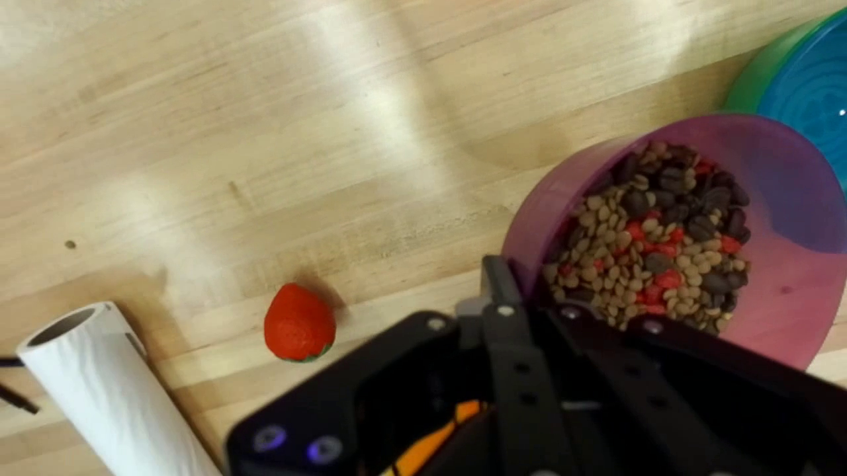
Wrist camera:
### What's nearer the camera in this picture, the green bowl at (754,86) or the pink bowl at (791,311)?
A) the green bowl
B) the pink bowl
B)

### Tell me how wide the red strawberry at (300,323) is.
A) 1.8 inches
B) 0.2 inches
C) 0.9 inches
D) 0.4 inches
A)

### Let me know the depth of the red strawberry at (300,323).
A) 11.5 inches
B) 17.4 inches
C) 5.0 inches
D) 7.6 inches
A)

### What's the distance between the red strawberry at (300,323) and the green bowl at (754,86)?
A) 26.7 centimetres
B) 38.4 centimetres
A)

